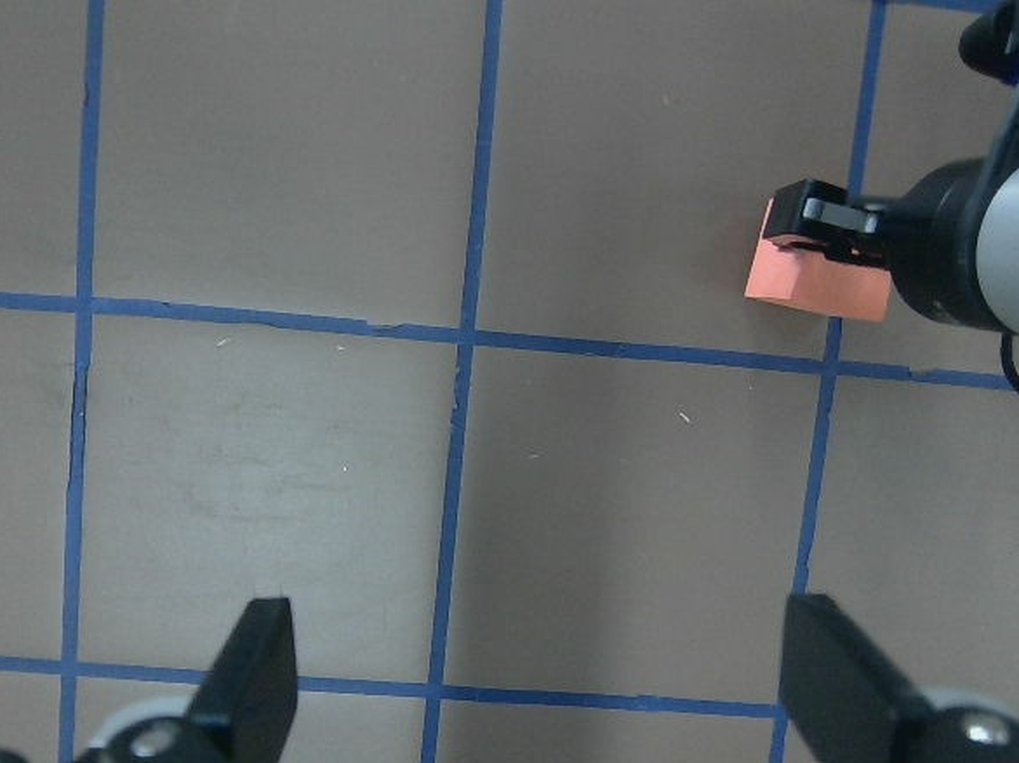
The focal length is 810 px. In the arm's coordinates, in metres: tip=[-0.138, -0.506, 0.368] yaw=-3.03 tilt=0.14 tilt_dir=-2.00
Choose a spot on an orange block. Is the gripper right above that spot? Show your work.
Orange block: at (799, 278)
Going straight down, the gripper lands at: (469, 426)
Gap right in the picture ≈ 0.188 m
Gap up in the picture ≈ 0.088 m
Picture right, in the arm's axes = (cos(yaw), sin(yaw)) = (cos(-3.03), sin(-3.03)) = (-0.994, -0.111)
Picture up, in the arm's axes = (-sin(yaw), cos(yaw)) = (0.111, -0.994)
Move = gap right × picture right + gap up × picture up = 0.188 × (-0.994, -0.111) + 0.088 × (0.111, -0.994) = (-0.177, -0.108) m
New position = tip + move = (-0.138, -0.506) + (-0.177, -0.108) = (-0.315, -0.614) m
Length of the move = √((-0.177)² + (-0.108)²) = 0.207 m
Lined up (within 0.02 m)? 0.207 ≥ 0.02, so no
